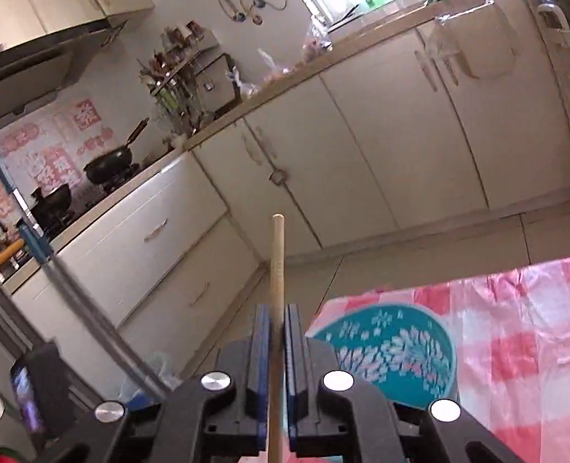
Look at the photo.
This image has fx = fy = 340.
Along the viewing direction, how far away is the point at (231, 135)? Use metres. roughly 1.355 m
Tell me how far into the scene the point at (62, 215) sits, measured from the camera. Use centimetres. roughly 120.1 cm
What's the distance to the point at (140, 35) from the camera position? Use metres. roughly 1.777 m
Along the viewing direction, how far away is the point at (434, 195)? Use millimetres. roughly 1140 mm
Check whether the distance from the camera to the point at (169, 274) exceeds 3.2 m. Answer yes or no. no
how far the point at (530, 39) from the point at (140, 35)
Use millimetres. roughly 2093 mm
